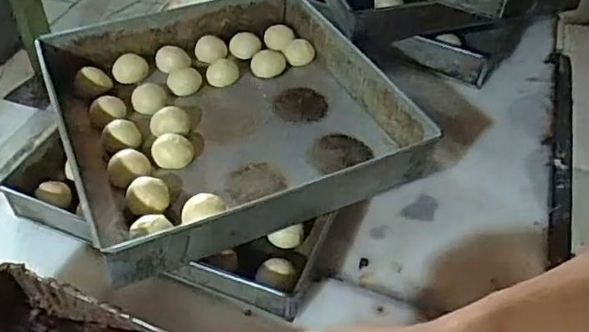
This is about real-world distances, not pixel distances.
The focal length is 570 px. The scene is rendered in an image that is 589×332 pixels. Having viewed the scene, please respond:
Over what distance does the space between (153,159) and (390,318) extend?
344 millimetres

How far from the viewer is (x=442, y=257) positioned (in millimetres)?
722

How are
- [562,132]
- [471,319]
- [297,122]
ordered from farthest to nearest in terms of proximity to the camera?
[562,132]
[297,122]
[471,319]

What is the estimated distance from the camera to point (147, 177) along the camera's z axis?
2.189ft

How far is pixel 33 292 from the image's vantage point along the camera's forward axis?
60.2 centimetres

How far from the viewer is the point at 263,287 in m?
0.61

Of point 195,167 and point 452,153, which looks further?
point 452,153

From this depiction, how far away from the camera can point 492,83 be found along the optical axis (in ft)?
3.17

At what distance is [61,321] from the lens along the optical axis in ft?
2.02

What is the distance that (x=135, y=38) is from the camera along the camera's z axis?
2.805 feet

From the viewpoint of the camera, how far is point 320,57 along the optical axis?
2.911 feet

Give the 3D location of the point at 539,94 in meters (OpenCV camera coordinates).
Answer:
(0.403, -0.119, 0.960)

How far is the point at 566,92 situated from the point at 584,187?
1.17 meters

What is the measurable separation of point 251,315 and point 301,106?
314 millimetres

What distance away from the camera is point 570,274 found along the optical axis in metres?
0.40

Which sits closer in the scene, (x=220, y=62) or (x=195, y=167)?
(x=195, y=167)

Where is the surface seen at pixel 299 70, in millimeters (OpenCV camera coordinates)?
(7, -148, 880)

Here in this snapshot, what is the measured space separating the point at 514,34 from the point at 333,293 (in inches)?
24.95

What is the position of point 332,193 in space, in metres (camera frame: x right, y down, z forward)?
(0.042, 0.030, 0.648)

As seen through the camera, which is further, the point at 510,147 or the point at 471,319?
the point at 510,147

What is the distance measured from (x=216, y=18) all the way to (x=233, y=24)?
0.03 meters

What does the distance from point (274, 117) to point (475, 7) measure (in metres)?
0.37

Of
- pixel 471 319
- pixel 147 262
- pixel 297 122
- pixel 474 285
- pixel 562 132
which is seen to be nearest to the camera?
pixel 471 319
